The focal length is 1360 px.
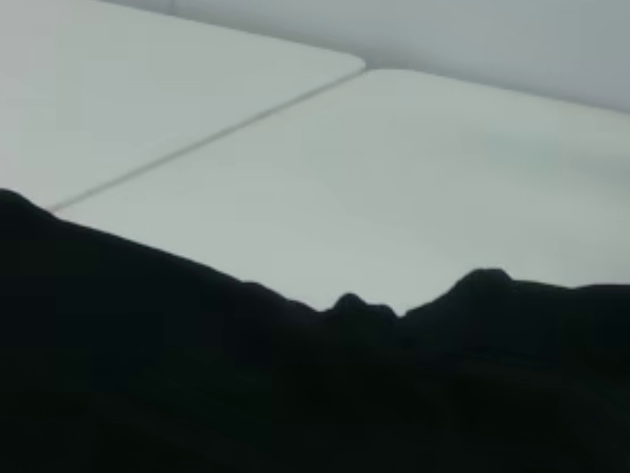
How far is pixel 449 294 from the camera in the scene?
602mm

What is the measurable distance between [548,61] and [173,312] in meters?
0.465

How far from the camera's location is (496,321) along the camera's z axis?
57.3 centimetres

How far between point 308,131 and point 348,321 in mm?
284

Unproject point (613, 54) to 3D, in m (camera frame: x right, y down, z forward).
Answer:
(0.199, -0.122, 0.923)

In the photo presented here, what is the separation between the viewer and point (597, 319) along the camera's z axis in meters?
0.582

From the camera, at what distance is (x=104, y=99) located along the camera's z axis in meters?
0.841

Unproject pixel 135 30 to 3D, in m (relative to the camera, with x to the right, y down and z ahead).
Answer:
(-0.134, -0.155, 1.011)

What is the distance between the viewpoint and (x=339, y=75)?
94.3cm

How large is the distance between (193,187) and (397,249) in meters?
0.122

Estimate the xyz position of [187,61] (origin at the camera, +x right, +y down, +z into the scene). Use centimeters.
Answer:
(-8.9, -12.1, 93.8)

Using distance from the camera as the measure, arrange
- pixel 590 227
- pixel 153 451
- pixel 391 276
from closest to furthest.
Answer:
pixel 153 451, pixel 391 276, pixel 590 227

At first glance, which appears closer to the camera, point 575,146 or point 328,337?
point 328,337

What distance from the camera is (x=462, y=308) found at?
0.585 m

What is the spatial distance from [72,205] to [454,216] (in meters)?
0.195

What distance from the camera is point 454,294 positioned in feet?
1.971

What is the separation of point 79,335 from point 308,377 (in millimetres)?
93

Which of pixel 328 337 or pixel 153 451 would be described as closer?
pixel 153 451

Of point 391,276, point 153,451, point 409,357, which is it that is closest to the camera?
point 153,451

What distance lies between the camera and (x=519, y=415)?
49.7 cm

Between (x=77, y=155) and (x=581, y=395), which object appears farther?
(x=77, y=155)

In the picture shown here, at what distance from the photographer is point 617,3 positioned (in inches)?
35.86

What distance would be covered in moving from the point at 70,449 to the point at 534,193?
371 millimetres
